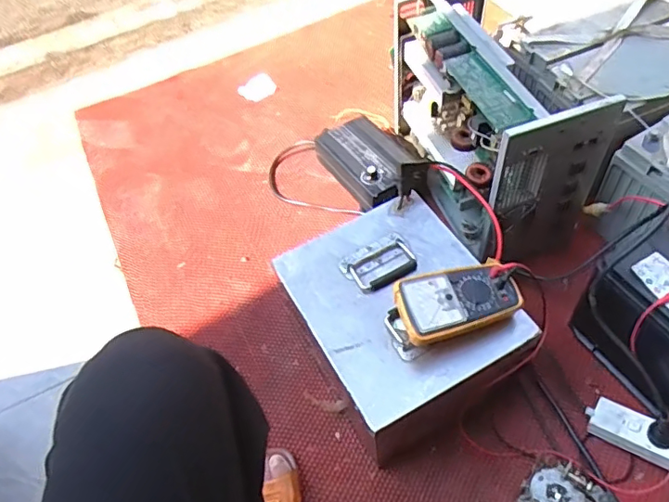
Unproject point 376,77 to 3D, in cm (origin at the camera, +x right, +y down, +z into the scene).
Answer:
(10.0, -41.7, 128.9)

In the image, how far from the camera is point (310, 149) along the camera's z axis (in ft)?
3.765

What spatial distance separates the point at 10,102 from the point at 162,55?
41.7 centimetres

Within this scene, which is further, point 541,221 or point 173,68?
point 173,68

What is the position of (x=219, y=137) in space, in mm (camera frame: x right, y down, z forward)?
(-258, -254, 1206)

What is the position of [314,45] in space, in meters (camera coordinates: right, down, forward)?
(-0.053, -0.535, 1.395)

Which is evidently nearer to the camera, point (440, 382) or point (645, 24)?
point (440, 382)

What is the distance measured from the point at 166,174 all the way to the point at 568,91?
80.4 cm

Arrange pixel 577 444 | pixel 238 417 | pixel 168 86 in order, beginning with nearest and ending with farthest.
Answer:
1. pixel 238 417
2. pixel 577 444
3. pixel 168 86

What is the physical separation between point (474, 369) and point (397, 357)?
0.327 ft

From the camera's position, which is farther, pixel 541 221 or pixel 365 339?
pixel 541 221

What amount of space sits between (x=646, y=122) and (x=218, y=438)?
0.827 meters

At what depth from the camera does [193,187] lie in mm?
1125

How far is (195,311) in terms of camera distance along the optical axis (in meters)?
0.957

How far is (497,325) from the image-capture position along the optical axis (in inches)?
28.61

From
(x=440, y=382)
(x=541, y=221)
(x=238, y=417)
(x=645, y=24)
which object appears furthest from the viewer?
(x=645, y=24)

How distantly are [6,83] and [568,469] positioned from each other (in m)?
1.568

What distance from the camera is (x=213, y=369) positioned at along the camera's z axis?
0.423 metres

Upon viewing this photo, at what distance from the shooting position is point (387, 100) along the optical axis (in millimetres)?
1251

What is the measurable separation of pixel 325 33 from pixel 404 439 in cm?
108.0

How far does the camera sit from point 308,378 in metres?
0.870

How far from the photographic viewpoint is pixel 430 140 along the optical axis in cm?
100.6

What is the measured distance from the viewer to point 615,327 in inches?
28.61
